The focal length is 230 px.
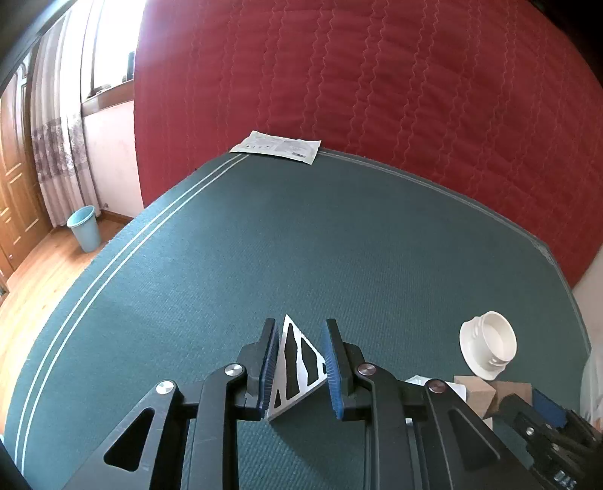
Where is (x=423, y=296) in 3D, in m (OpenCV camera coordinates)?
(0.111, 0.031, 0.190)

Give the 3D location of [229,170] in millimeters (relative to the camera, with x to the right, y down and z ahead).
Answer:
(-108, -136, 313)

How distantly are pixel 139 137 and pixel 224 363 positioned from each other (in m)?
0.729

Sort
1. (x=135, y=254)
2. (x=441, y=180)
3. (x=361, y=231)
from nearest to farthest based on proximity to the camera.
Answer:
(x=135, y=254) < (x=361, y=231) < (x=441, y=180)

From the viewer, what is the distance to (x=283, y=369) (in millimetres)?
113

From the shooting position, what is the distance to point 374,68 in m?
0.317

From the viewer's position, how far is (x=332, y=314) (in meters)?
0.167

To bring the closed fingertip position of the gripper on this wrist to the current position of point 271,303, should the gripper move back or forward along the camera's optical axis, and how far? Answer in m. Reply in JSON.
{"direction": "forward", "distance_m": 0.036}

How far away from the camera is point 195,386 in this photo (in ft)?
0.227

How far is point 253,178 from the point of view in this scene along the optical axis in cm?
29.8

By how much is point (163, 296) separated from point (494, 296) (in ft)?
1.097

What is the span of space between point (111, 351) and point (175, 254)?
10.3 centimetres

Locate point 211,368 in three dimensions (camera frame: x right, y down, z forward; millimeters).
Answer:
(-56, 66, 125)

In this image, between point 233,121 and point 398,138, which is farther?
point 233,121

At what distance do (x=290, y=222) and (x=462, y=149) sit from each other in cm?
43.1

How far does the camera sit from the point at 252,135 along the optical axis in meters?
0.410

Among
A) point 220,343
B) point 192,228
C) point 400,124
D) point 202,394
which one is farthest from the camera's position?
point 400,124

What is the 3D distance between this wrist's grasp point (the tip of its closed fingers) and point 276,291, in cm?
5.0

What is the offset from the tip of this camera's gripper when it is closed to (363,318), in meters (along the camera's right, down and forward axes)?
(0.046, 0.007, 0.036)

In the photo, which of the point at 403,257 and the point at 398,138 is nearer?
the point at 403,257

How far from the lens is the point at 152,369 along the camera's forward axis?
116 millimetres

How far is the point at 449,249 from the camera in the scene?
24.6 cm

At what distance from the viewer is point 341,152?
44.4 cm

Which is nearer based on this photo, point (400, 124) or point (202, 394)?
point (202, 394)

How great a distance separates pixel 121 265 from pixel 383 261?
0.249 m

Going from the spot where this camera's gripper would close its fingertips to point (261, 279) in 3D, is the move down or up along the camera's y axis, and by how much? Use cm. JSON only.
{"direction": "up", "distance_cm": 2.2}

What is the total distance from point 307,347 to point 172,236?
6.61 inches
